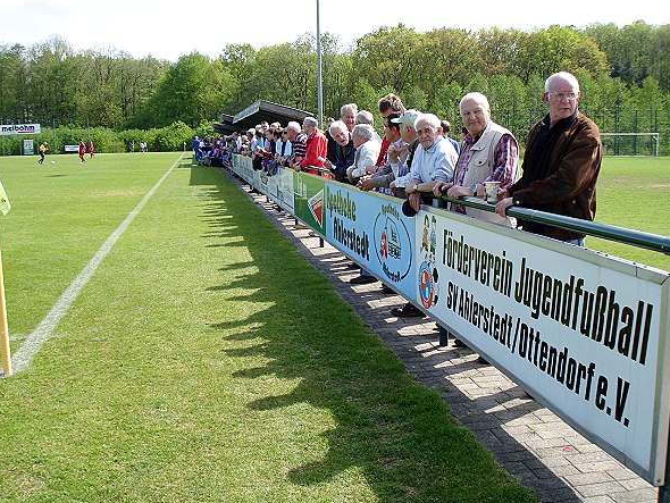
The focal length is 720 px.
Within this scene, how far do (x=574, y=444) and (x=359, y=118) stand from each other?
6237mm

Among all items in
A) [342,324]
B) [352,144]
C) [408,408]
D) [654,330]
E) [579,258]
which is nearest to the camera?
[654,330]

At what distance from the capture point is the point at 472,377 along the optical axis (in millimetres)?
5496

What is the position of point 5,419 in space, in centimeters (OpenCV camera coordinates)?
(-222, 113, 483)

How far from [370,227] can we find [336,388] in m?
2.87

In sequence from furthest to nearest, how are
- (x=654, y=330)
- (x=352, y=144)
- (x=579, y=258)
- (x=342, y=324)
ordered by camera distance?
(x=352, y=144), (x=342, y=324), (x=579, y=258), (x=654, y=330)

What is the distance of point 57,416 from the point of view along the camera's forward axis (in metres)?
4.85

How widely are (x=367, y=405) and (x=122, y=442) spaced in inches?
63.5

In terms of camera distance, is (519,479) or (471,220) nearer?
(519,479)

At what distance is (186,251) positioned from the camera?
1182 cm

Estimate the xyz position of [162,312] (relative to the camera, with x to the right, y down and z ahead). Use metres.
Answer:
(-1.84, 0.66, 7.68)

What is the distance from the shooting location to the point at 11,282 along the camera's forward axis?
9.45 m

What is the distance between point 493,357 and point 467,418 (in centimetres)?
44

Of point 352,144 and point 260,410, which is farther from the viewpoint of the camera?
point 352,144

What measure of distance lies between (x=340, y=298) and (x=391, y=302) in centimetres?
62

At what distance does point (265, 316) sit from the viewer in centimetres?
739

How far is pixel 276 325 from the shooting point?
7.03 meters

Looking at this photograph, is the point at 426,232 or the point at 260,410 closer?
the point at 260,410

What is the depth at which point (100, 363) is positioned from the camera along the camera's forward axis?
595 centimetres

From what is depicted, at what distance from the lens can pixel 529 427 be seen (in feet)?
15.0

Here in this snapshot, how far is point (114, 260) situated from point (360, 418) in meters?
7.34

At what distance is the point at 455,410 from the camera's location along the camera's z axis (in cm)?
483

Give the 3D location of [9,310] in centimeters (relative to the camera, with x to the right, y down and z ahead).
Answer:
(-357, 65, 788)
